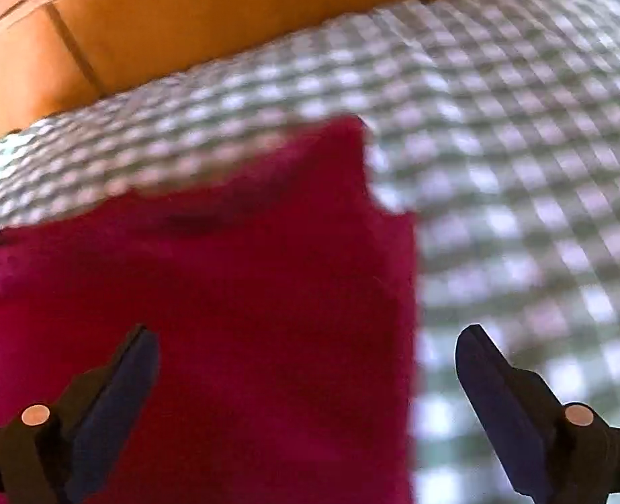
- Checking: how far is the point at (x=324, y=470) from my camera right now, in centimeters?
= 13.6
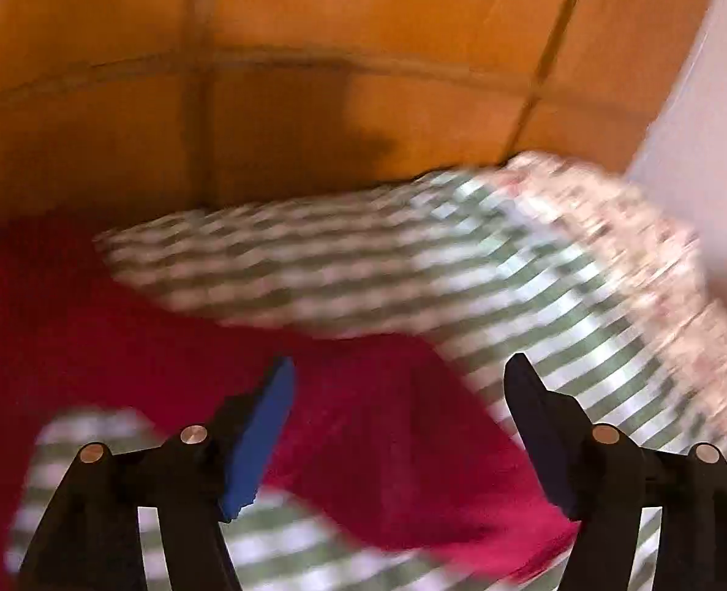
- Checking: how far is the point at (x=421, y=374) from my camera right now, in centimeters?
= 27.1
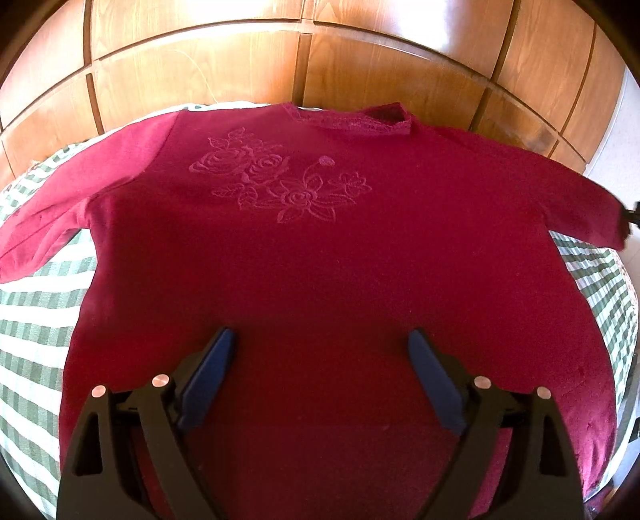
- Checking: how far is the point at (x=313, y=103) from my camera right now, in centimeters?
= 32.6
